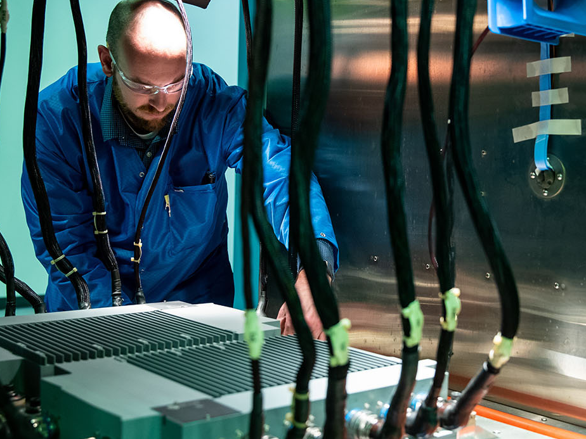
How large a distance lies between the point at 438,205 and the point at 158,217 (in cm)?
127

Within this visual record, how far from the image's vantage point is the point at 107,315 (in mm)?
1054

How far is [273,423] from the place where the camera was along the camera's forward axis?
657 millimetres

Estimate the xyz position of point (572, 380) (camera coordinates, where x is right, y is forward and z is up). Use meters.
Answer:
(0.40, 1.04, -0.23)

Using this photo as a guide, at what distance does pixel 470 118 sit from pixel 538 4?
0.68ft

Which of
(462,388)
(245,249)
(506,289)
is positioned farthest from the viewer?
(462,388)

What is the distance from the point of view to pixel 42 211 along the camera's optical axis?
1140 millimetres

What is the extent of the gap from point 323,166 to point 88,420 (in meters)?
0.89

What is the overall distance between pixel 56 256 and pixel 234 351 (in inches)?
17.5

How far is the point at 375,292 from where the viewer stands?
1.36 metres

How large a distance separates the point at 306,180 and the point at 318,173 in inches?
35.1

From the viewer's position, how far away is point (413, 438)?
2.44 feet

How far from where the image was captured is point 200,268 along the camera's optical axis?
6.52ft

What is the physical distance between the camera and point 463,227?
3.92 ft

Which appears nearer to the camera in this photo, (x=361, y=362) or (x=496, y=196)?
(x=361, y=362)

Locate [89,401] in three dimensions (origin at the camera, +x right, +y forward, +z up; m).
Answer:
(-0.18, 0.66, -0.16)

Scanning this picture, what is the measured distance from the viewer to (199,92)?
6.29 ft

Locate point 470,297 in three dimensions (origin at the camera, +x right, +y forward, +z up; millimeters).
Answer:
(289, 1187, -127)

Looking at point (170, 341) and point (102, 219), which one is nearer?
point (170, 341)

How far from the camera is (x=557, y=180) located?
3.48ft

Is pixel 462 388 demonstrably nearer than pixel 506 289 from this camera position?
No

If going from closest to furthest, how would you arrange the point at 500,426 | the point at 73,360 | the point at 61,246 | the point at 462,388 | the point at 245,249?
the point at 245,249 → the point at 73,360 → the point at 500,426 → the point at 462,388 → the point at 61,246

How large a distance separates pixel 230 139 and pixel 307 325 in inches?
52.2
